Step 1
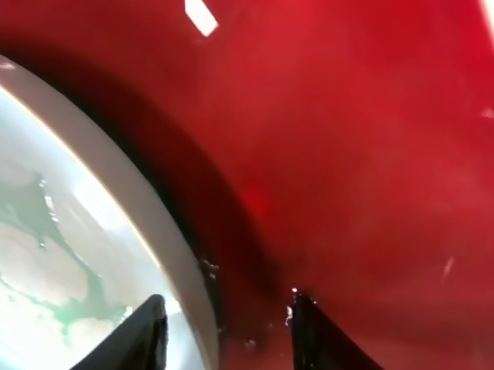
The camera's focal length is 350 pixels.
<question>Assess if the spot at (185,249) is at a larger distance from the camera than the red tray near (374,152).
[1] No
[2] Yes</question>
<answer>2</answer>
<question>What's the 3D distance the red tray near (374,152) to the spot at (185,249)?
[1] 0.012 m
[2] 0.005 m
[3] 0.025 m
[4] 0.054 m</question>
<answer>4</answer>
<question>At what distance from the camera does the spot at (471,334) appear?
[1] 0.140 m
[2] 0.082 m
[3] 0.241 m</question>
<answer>2</answer>
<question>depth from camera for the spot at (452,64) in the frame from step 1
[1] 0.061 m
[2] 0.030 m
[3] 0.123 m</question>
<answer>1</answer>
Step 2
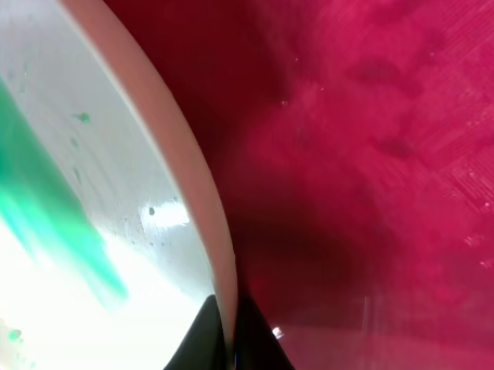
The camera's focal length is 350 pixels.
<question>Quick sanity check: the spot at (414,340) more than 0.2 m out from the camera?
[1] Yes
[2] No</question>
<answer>2</answer>
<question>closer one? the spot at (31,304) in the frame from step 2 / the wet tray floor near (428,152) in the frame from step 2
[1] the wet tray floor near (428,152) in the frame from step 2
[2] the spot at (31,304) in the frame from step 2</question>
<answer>1</answer>
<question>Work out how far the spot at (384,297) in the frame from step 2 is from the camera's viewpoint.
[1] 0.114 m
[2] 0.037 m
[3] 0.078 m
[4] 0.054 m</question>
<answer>3</answer>
